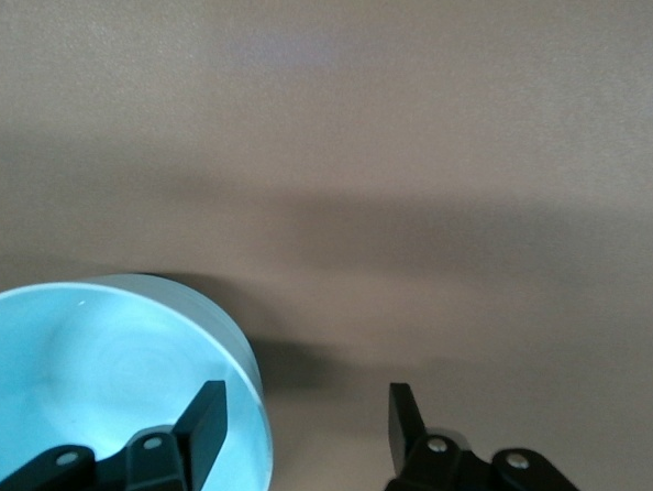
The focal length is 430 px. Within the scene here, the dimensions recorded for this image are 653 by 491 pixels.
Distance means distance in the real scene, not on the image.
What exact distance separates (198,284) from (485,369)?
130mm

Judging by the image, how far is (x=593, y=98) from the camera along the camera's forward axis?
16.0 cm

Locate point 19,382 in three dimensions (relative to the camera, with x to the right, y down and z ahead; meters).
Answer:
(-0.121, 0.054, 0.169)

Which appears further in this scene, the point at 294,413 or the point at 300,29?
the point at 294,413

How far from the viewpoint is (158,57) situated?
15.7 cm

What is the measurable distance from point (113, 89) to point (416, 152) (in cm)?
11.6

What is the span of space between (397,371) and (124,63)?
0.164 meters

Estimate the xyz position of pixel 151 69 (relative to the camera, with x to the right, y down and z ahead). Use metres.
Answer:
(-0.065, -0.065, 0.158)

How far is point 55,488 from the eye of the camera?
0.097 meters

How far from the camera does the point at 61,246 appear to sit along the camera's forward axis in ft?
0.569

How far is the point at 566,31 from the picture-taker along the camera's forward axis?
15.5 centimetres

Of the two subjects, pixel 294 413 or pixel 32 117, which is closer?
pixel 32 117

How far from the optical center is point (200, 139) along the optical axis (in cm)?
16.4

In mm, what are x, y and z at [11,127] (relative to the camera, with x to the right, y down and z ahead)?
(-119, -45, 163)

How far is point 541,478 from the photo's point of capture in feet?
0.318

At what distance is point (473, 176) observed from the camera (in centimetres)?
16.7

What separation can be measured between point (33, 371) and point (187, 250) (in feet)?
0.260

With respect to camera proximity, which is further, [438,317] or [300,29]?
[438,317]

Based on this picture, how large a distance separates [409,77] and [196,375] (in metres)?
0.148

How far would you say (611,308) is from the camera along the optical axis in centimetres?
18.0

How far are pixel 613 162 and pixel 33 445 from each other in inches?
10.27
